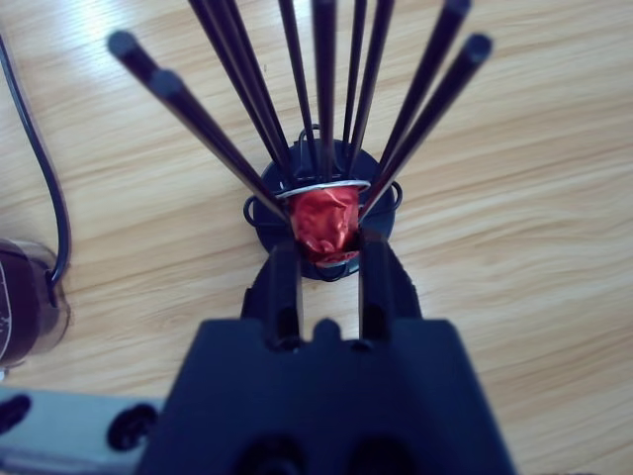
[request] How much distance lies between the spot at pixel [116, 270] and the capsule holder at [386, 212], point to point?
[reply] distance from the spot at pixel [116, 270] to the capsule holder at [386, 212] is roughly 21.6cm
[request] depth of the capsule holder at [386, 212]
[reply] The range from the camera to the capsule holder at [386, 212] is 22.4cm.
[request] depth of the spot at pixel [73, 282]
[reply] Along the camera's viewing axis, the spot at pixel [73, 282] is 23.1cm out.
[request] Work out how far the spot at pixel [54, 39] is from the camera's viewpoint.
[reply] The depth of the spot at pixel [54, 39] is 24.1cm.
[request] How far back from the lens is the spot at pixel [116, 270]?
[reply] The estimated depth of the spot at pixel [116, 270] from the camera is 23.1cm.
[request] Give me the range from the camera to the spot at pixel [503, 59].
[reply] As far as I can tell, the spot at pixel [503, 59] is 23.7cm from the camera.
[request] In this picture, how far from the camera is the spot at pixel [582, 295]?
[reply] The z-distance from the camera to the spot at pixel [582, 295] is 22.7cm.
